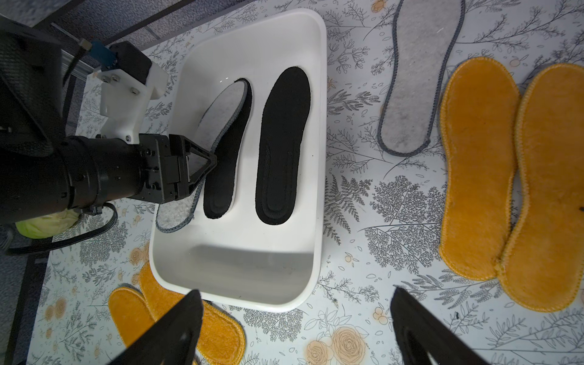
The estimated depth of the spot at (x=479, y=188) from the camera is 22 centimeters.
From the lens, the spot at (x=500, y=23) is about 25 centimeters away.
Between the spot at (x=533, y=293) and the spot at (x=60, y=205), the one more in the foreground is the spot at (x=60, y=205).
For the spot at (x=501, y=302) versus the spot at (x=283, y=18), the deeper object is the spot at (x=283, y=18).
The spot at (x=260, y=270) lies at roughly 30 centimeters from the camera.
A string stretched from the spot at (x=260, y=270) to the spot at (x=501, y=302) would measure 27 centimeters.
